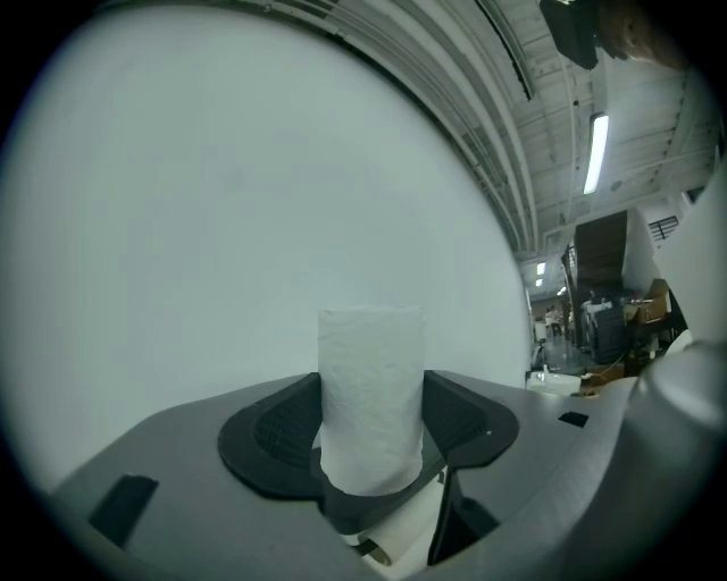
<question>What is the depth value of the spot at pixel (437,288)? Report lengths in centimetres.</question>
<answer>approximately 31.1 centimetres</answer>
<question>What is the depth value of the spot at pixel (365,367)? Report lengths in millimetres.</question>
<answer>approximately 76 millimetres</answer>
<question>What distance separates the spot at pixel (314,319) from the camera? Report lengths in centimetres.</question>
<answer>approximately 15.4 centimetres</answer>
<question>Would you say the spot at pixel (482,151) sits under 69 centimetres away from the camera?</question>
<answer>no</answer>
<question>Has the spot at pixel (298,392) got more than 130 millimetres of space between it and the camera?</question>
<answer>no</answer>
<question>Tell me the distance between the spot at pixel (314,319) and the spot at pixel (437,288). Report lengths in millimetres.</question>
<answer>approximately 245 millimetres</answer>
